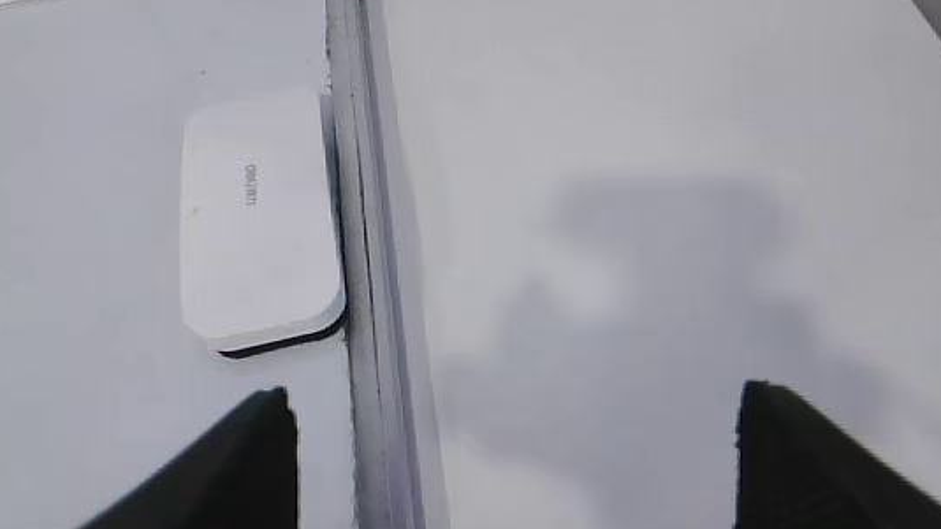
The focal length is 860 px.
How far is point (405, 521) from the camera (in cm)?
30.7
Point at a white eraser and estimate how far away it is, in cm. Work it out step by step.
Location: (261, 259)
Opposite edges: (182, 231), (334, 212)
Span in pixels = √((334 - 182)² + (231 - 212)²) = 153 px
True span ≈ 6.5 cm
Distance = focal length · true span / span in pixels = 860 · 6.5 / 153 = 36.5 cm
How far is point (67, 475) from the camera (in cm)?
32.8
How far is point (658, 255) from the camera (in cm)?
37.4
